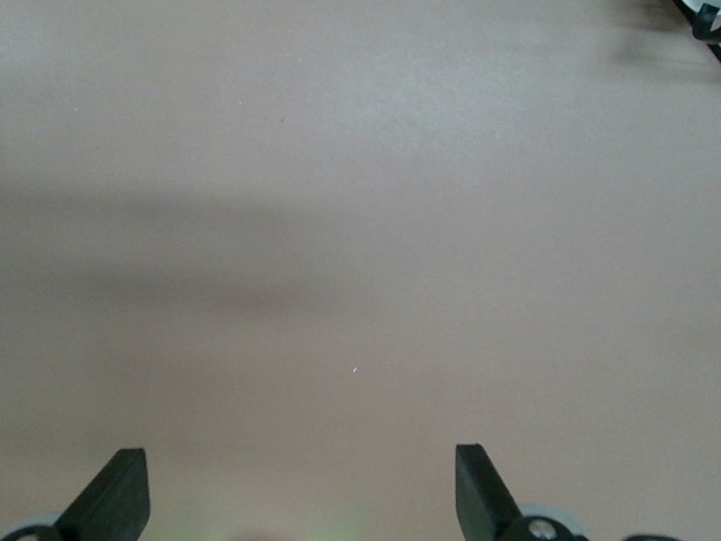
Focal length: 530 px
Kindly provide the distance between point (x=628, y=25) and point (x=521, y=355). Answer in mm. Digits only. 401
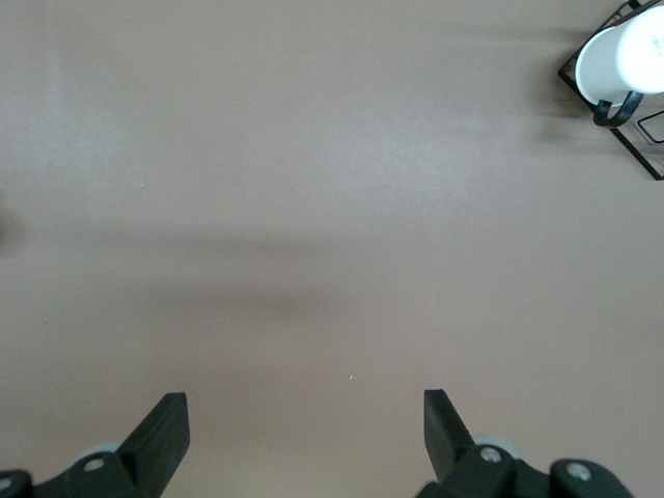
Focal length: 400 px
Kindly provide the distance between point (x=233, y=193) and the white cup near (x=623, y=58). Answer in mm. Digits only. 537
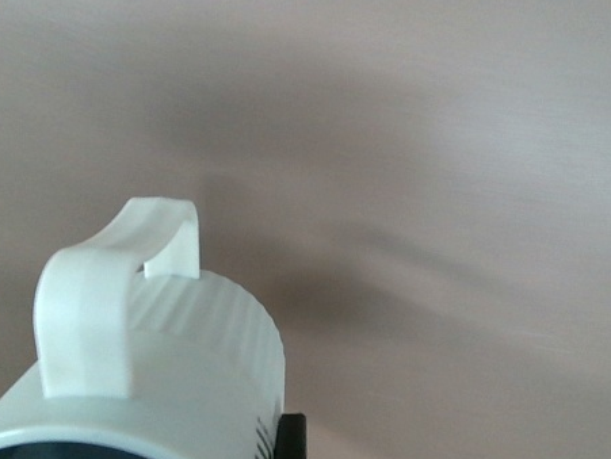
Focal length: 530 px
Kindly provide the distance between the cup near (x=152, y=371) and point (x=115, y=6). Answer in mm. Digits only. 191
